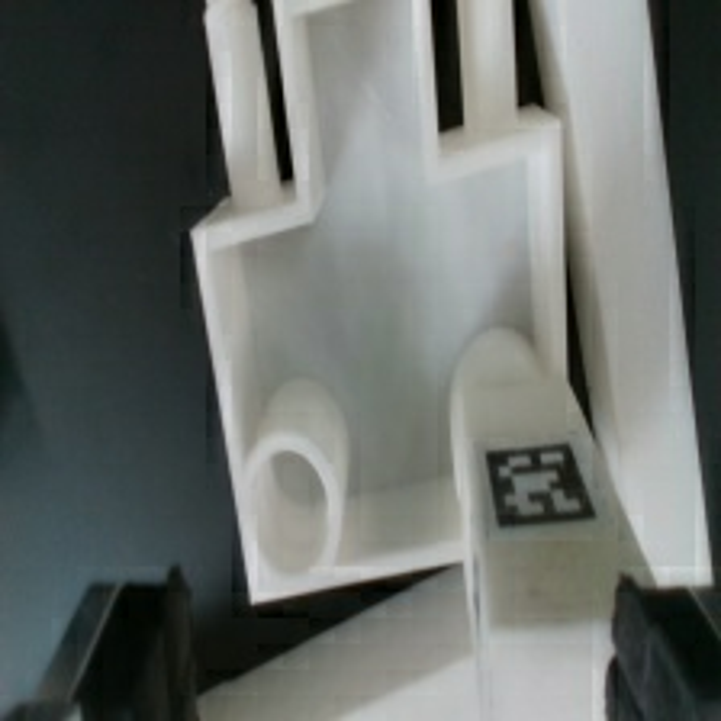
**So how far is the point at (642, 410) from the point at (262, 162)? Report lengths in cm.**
Around 11.6 centimeters

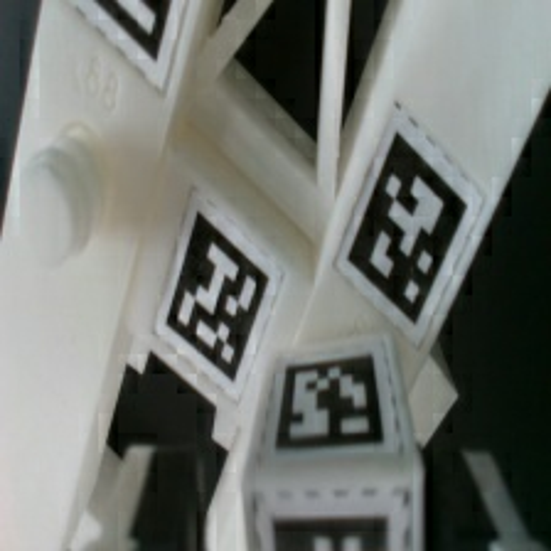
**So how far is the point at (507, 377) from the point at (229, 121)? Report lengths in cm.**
Around 18.6 centimeters

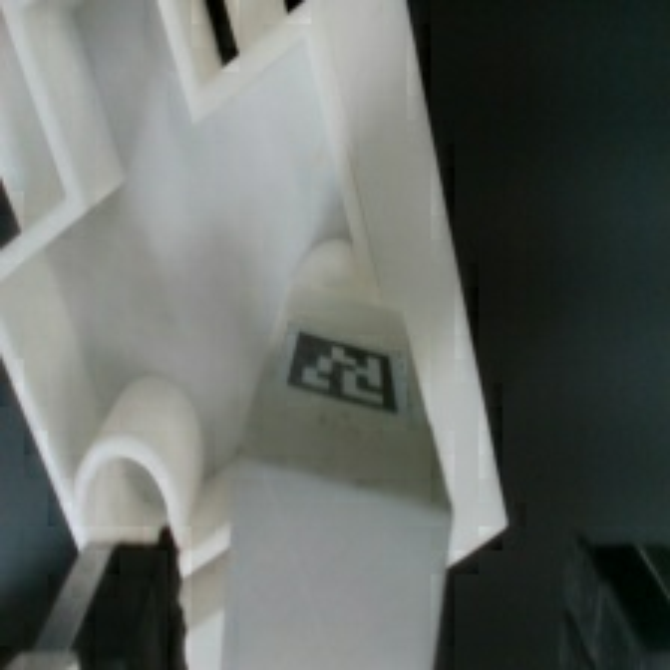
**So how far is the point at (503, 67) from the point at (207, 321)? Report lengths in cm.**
Around 10.7 centimeters

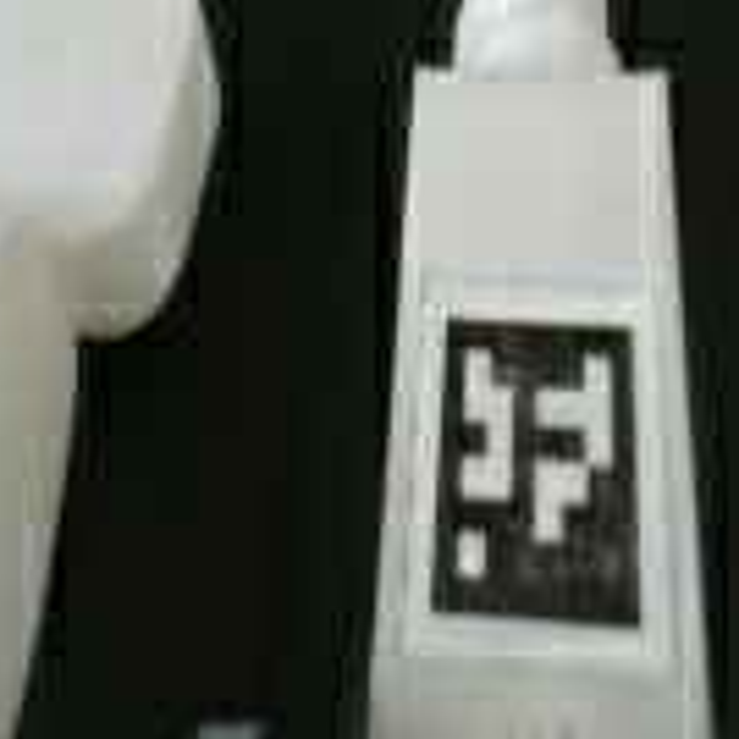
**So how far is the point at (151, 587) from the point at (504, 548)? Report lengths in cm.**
Around 6.5 centimeters

